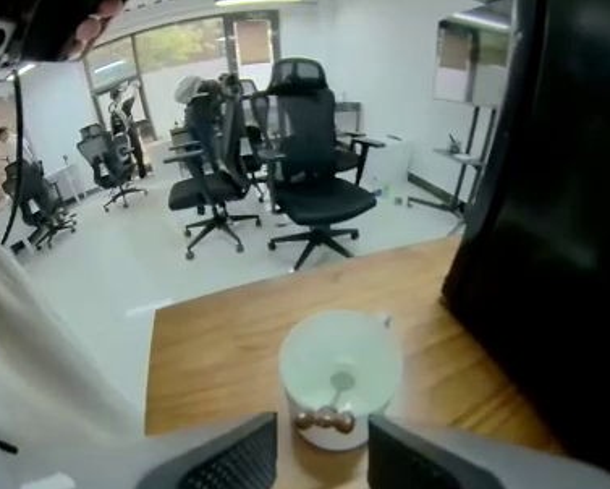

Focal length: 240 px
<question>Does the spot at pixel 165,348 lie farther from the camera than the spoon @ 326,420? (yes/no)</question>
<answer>yes</answer>
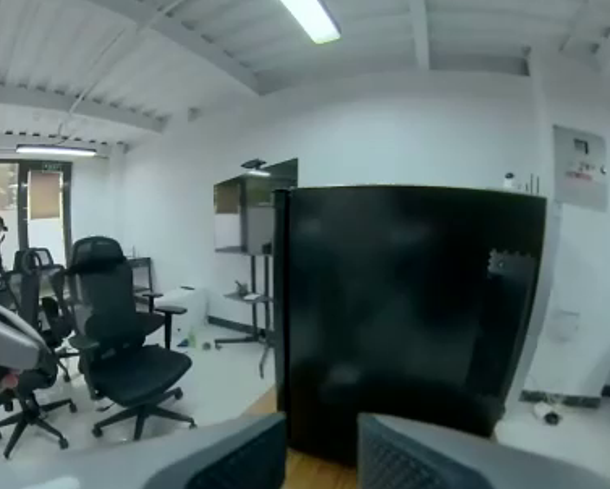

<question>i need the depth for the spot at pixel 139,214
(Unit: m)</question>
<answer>3.83 m</answer>
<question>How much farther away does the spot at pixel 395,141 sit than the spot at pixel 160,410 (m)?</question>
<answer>0.84 m</answer>
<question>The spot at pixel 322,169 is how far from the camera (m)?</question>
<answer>2.27 m</answer>
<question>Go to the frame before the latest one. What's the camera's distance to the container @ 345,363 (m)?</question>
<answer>0.14 m</answer>
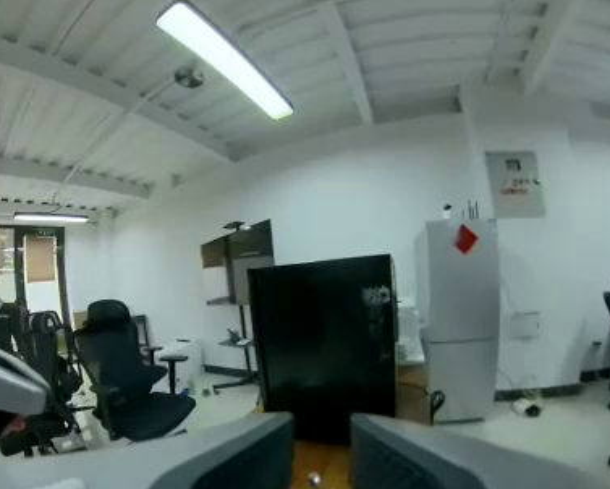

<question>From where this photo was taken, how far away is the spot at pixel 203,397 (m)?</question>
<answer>2.16 m</answer>
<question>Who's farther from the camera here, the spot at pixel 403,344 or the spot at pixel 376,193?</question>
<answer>the spot at pixel 376,193</answer>
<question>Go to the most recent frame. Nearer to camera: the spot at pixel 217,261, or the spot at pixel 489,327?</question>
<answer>the spot at pixel 489,327</answer>
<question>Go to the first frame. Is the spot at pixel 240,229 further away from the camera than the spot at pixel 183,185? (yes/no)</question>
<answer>yes</answer>
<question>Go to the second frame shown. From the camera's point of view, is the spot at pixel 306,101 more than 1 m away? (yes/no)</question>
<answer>yes</answer>
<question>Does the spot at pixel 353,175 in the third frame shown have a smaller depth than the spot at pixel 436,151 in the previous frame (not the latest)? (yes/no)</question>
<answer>no</answer>
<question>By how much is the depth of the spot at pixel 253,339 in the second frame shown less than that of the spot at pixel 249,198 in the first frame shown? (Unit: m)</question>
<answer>0.36 m</answer>
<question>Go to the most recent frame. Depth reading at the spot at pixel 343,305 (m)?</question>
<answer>0.53 m</answer>
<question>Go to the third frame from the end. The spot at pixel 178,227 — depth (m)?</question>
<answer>2.28 m</answer>
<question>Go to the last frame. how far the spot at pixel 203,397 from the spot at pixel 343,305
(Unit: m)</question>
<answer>2.49 m</answer>
